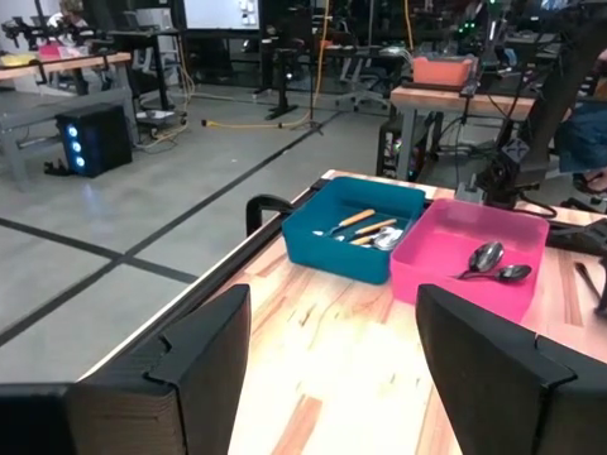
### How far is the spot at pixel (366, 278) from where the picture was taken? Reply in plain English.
Around 2.0 feet.

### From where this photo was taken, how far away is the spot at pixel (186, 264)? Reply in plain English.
Looks like 7.0 feet.

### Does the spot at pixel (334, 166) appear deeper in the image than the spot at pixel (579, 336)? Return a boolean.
true

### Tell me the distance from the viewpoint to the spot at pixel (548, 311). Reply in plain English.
The spot at pixel (548, 311) sits about 1.9 feet away.

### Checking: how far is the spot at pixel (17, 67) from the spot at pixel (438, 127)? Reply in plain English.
About 9.6 feet.

